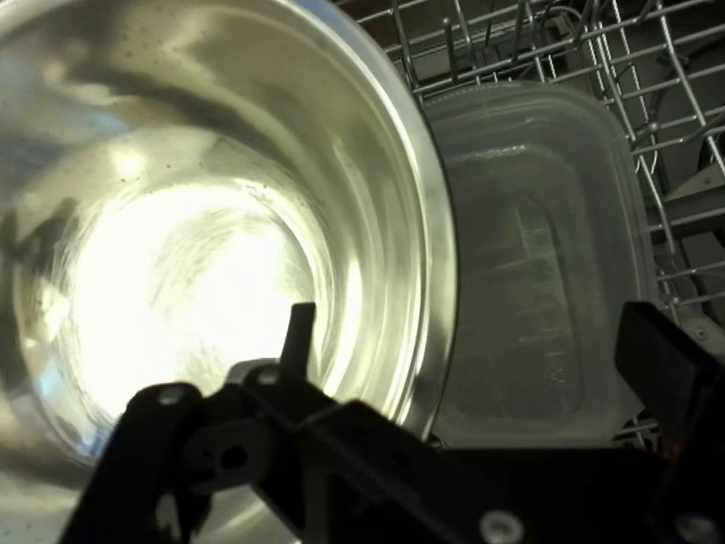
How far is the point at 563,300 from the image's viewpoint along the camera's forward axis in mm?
315

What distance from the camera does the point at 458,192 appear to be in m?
0.33

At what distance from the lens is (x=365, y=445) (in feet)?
0.28

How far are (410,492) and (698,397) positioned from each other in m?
0.08

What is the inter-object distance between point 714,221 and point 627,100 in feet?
0.32

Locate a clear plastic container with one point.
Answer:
[529, 302]

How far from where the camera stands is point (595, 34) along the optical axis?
0.35 m

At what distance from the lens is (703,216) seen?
33.0 cm

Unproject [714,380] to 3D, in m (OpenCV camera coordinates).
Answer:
(0.074, 0.023, 0.116)

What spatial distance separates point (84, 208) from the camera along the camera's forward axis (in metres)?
0.27

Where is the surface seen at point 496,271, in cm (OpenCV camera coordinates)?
(8.2, 0.0, 33.7)

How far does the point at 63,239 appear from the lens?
0.27 m

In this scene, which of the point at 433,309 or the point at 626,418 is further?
the point at 626,418

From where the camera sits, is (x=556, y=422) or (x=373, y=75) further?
(x=556, y=422)

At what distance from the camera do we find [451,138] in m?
0.32

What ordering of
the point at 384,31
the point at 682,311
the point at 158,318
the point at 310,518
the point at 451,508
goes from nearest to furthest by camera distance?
the point at 451,508 → the point at 310,518 → the point at 158,318 → the point at 682,311 → the point at 384,31

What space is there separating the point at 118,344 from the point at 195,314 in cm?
4.0

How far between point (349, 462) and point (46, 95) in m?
0.22
